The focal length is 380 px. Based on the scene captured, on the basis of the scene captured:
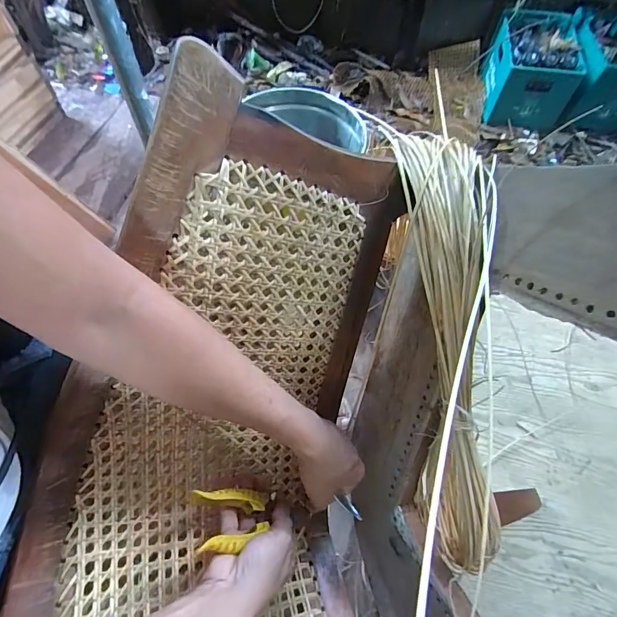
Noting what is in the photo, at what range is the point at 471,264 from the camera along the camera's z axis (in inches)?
13.54

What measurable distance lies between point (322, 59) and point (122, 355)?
2.05m

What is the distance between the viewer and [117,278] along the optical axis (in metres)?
0.26

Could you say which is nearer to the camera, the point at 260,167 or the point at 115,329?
the point at 115,329

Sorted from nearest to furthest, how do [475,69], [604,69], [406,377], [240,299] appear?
[240,299]
[406,377]
[604,69]
[475,69]

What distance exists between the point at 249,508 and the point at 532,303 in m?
0.34

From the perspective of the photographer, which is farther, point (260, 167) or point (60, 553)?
point (60, 553)

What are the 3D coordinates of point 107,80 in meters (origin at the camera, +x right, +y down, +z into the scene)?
(-0.922, -1.050, 1.751)

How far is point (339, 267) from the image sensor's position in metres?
0.40

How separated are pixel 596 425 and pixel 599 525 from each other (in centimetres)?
19.2

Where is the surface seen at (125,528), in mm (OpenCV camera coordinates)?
(-189, 227, 394)

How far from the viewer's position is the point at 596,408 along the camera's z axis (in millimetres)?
811

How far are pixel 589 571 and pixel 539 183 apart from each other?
0.72 metres

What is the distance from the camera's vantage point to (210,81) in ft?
1.00

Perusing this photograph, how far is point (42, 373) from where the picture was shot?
1.158 feet

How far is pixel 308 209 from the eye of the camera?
0.36 meters

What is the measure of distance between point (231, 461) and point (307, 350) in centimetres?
15.3

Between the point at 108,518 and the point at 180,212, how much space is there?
1.050 feet

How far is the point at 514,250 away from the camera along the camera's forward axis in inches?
13.54

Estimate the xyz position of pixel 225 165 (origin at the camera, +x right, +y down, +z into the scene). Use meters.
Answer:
(-0.070, -0.121, 0.322)

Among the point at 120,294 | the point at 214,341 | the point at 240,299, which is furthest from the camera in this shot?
the point at 240,299

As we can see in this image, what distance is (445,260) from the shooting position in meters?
0.35

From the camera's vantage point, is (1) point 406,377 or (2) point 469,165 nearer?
(2) point 469,165
